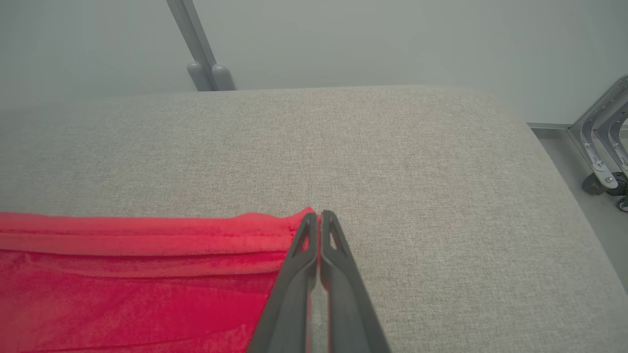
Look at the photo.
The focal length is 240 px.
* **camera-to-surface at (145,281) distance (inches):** 6.4
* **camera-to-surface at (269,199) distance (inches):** 8.1
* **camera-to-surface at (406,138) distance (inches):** 9.6
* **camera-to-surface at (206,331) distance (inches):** 5.9
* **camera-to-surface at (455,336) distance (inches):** 6.0
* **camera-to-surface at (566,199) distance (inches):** 8.2
